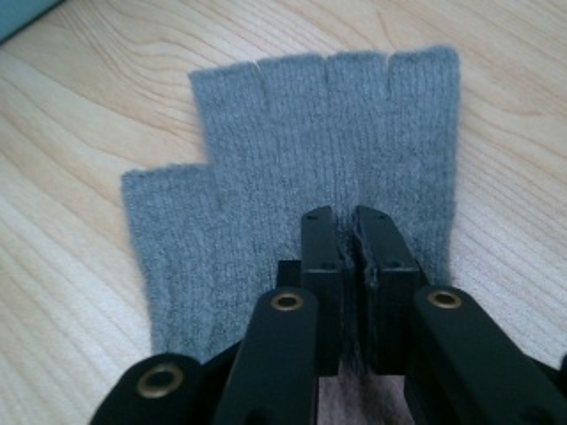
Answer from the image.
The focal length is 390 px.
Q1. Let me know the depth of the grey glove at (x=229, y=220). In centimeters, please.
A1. The depth is 11.1 cm.

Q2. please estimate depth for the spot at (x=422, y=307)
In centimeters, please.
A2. I'd say 6.6 cm.

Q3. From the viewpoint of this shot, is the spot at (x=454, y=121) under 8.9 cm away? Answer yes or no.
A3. No.

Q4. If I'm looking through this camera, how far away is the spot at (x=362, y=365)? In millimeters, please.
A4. It's 88 mm away.

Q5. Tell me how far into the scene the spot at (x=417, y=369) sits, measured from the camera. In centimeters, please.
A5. The depth is 7.1 cm.

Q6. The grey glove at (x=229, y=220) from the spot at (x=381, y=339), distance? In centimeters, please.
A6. About 5.5 cm, straight-line.

